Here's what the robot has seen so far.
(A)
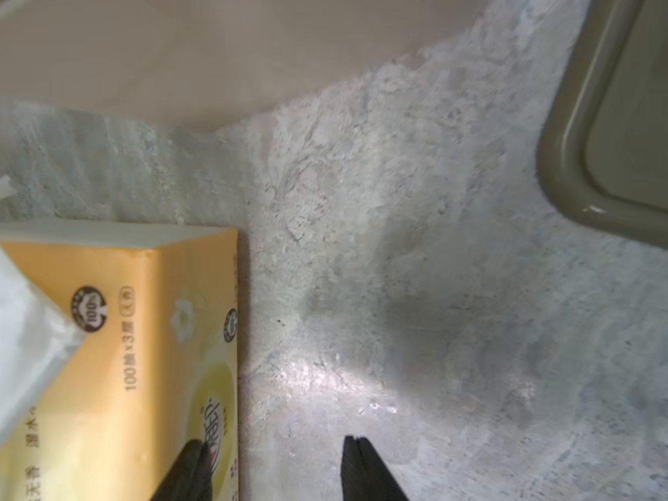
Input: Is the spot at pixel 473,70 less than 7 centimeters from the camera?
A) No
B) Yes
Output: A) No
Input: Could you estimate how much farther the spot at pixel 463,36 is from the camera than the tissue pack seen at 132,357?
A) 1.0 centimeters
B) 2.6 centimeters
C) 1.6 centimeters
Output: B) 2.6 centimeters
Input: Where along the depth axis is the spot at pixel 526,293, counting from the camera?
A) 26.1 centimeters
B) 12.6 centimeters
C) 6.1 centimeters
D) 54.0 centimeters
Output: B) 12.6 centimeters
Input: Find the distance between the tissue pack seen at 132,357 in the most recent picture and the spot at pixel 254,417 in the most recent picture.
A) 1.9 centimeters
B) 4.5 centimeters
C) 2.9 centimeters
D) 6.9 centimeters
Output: D) 6.9 centimeters
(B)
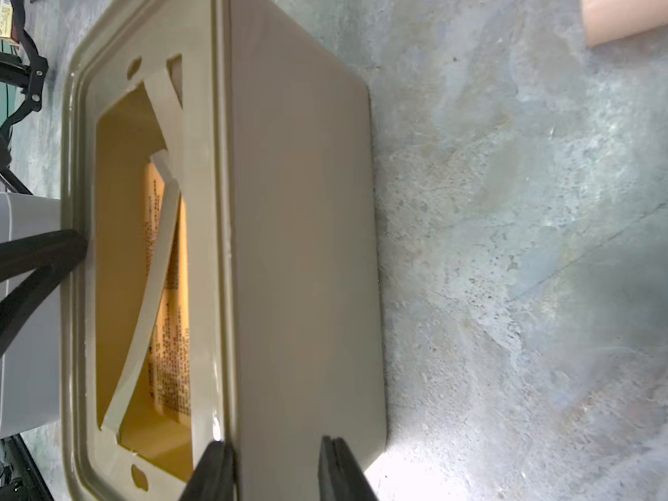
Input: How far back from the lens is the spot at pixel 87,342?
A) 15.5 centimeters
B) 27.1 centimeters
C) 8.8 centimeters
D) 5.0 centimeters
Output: A) 15.5 centimeters
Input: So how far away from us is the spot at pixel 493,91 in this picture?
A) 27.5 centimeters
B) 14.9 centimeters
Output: B) 14.9 centimeters
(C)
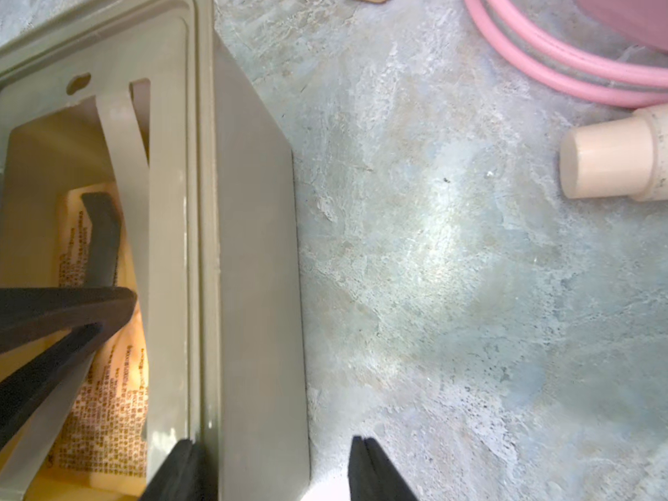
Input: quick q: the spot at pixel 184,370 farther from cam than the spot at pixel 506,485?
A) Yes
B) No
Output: B) No
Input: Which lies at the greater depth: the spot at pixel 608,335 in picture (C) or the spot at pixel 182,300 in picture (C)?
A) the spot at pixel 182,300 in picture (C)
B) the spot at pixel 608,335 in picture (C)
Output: B) the spot at pixel 608,335 in picture (C)
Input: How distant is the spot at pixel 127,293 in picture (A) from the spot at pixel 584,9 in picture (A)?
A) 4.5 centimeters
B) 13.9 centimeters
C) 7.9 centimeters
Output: B) 13.9 centimeters
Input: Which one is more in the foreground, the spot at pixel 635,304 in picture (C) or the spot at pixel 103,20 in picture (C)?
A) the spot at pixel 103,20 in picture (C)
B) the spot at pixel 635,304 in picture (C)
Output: A) the spot at pixel 103,20 in picture (C)
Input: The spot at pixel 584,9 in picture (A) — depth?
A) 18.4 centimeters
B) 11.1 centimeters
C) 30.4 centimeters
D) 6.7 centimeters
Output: B) 11.1 centimeters
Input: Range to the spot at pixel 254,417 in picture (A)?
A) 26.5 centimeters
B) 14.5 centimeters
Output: B) 14.5 centimeters
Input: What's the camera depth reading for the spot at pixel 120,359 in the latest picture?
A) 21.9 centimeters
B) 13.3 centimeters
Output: B) 13.3 centimeters
